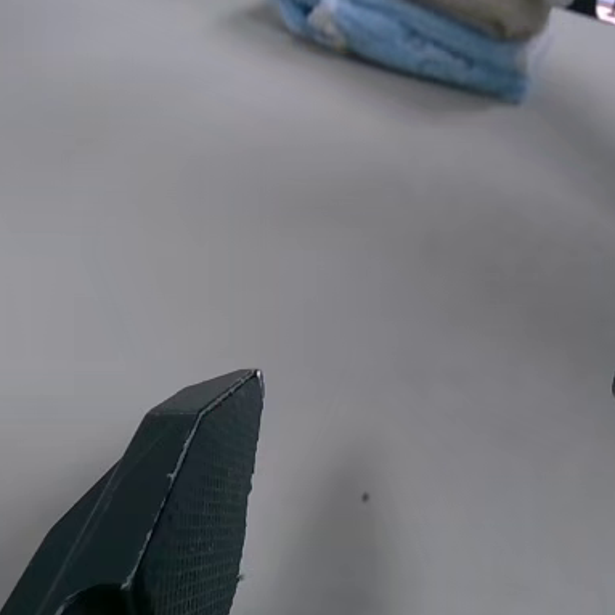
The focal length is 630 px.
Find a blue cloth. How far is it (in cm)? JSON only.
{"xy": [366, 21], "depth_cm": 36.4}
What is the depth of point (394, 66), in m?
0.377
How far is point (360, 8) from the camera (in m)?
0.366
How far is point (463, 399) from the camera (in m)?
0.180
